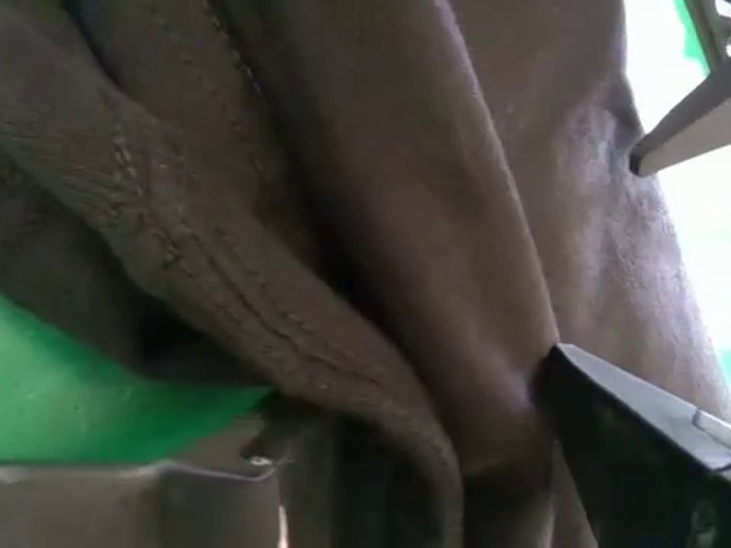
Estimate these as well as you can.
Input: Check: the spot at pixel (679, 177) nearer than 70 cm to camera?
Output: Yes
